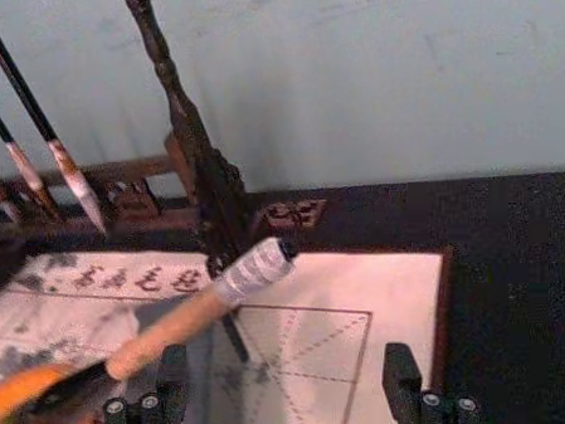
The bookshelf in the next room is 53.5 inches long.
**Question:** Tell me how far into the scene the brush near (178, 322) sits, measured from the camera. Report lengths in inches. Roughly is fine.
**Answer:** 8 inches.

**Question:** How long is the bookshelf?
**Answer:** The bookshelf is 53.5 inches long.

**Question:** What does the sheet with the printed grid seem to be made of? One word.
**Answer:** Paper

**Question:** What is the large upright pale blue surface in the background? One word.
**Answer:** Wall

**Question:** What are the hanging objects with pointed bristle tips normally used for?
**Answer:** They are normally used for writing calligraphy or painting with ink.

